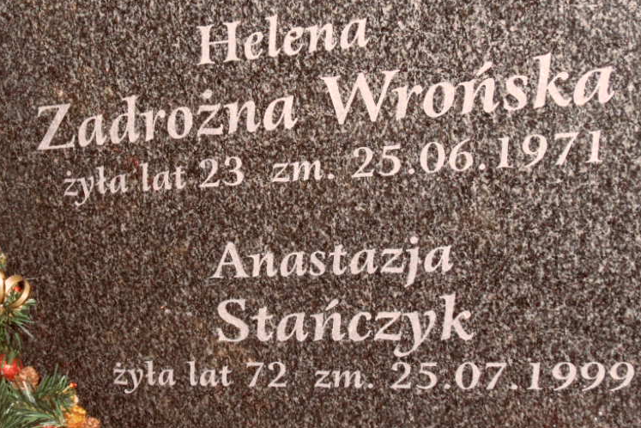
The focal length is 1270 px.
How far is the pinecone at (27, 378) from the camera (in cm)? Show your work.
Edges: (14, 377), (40, 377)
Actual size ≈ 2.3 cm
Size in pixels = 40 - 14 = 26 px
Distance = focal length · actual size / size in pixels = 1270 · 2.3 / 26 = 112.3 cm
